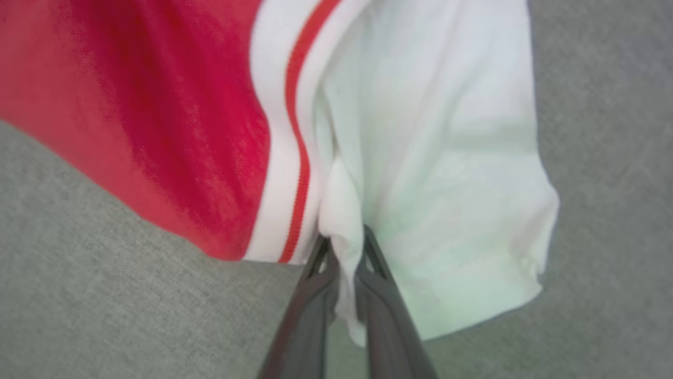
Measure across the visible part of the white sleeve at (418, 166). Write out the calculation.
Physical span ≈ 6.9 cm
Endpoints: (329, 175), (538, 154)
Apparent span = √((538 - 329)² + (175 - 154)²) = 210 px
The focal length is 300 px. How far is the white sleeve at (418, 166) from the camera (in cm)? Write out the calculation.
Distance from the camera = focal length · physical span / apparent span = 300 · 6.9 / 210 = 9.9 cm
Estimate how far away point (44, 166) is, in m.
0.093
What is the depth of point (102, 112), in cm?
8.9
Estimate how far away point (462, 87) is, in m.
0.089
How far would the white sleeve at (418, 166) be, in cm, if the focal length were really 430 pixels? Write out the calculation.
Distance from the camera = focal length · physical span / apparent span = 430 · 6.9 / 210 = 14.1 cm
